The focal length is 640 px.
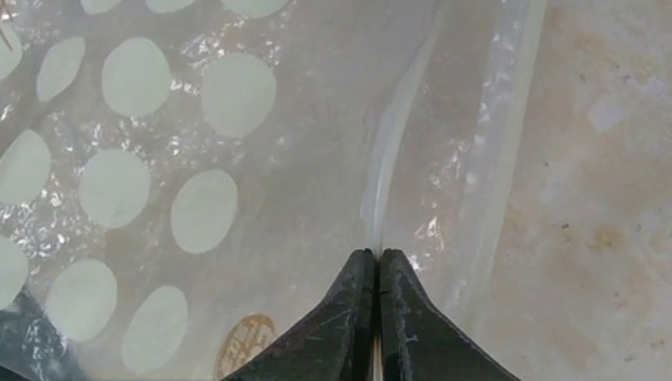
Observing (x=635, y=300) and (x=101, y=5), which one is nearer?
(x=635, y=300)

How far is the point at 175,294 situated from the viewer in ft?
0.937

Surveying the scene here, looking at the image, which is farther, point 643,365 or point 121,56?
point 121,56

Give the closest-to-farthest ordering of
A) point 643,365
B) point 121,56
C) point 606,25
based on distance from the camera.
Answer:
1. point 643,365
2. point 606,25
3. point 121,56

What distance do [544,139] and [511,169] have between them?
0.78 inches

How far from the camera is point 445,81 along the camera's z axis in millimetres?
288

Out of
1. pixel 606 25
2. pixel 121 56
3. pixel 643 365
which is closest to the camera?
pixel 643 365

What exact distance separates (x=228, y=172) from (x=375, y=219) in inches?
2.72

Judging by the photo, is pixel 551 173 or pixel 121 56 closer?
pixel 551 173

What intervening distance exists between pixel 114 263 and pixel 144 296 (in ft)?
0.066

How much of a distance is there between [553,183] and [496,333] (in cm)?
6.9

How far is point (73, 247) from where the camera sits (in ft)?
0.971

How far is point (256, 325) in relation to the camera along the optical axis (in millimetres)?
278

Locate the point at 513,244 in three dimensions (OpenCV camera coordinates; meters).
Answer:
(0.076, 0.023, 0.269)

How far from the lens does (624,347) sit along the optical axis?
25.8cm

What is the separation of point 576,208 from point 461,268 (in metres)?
0.057

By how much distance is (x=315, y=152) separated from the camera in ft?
0.936

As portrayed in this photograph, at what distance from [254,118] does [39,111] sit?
103mm

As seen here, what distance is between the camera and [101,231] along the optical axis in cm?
29.5

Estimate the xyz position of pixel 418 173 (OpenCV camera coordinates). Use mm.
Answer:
(37, -8, 283)

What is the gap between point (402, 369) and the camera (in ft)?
0.267

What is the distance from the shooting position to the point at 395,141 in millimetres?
284

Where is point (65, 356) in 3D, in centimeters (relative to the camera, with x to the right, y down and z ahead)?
(-11.5, 7.1, 28.7)
